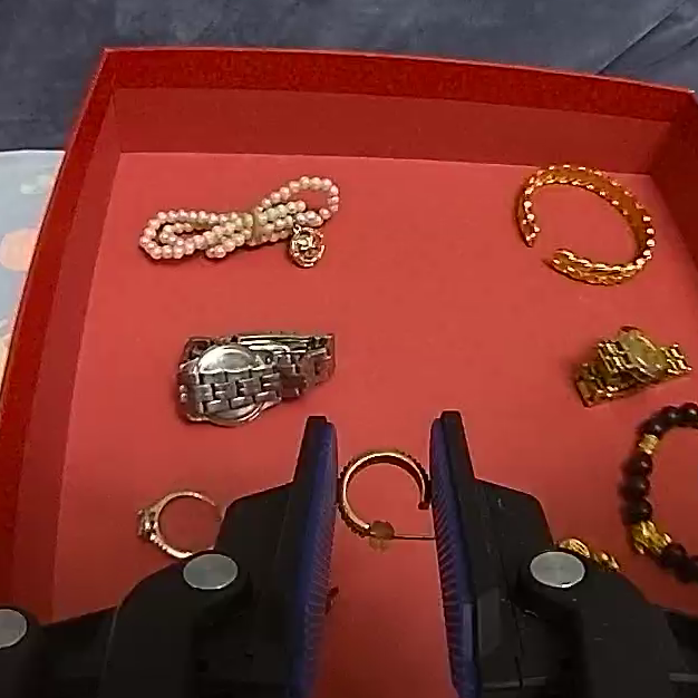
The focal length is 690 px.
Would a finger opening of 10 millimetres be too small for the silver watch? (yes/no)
Yes
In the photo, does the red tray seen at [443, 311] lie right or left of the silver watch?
right
